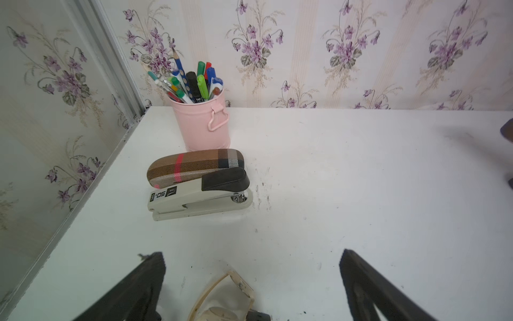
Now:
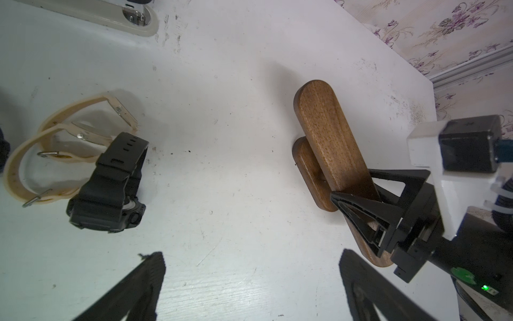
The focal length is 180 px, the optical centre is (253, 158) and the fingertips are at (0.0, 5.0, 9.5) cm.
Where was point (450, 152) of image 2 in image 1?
out of view
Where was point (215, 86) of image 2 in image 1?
[306, 227]
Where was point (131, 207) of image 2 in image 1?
out of view
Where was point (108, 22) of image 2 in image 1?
[222, 209]
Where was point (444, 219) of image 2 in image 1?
out of view
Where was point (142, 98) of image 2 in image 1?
[252, 262]
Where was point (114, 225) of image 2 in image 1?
out of view
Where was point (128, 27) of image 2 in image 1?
[235, 207]
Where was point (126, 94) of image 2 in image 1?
[240, 262]
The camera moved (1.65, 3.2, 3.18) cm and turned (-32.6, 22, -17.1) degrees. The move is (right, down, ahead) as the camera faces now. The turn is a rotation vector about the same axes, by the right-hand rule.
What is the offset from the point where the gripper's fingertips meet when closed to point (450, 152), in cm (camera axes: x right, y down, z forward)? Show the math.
Same point in image 1: out of view, so can't triangulate
Depth by eye ≈ 12.9 cm
Right of the camera = (x - centre x) * depth / focal length = (450 - 253) * 12.9 / 180 = 14.1 cm
Down from the camera = (y - centre y) * depth / focal length = (152 - 158) * 12.9 / 180 = -0.4 cm
Offset = (right, down, depth) - fingertips = (14.1, -0.4, 12.9) - (0.0, 5.0, 9.5) = (14.1, -5.4, 3.4) cm
If I closed now, would that point be between the fingertips? no
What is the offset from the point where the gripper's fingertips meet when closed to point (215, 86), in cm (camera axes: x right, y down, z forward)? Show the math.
Same point in image 1: (306, 227)
Lens distortion: small, but non-square pixels can throw off triangulation
Depth by eye ≈ 25.2 cm
Right of the camera ≈ -5.4 cm
Down from the camera ≈ -9.5 cm
Offset = (right, down, depth) - fingertips = (-5.4, -9.5, 25.2) - (0.0, 5.0, 9.5) = (-5.4, -14.5, 15.7) cm
If I closed now, would that point be between the fingertips? no
